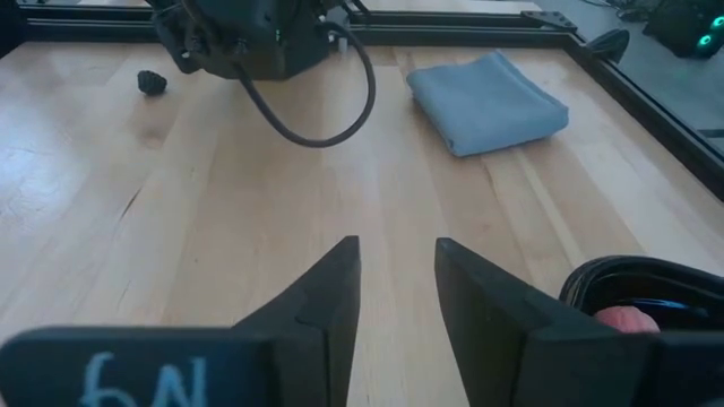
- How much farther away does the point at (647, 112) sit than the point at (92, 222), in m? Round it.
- 0.12 metres
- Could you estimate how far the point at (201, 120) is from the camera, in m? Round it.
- 0.35 metres
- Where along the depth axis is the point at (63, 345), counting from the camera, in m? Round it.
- 0.03 metres
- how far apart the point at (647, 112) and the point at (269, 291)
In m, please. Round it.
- 0.41 metres
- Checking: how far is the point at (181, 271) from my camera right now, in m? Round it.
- 0.24 metres
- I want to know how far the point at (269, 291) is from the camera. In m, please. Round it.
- 0.23 metres
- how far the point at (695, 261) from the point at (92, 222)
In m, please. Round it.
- 0.44 metres
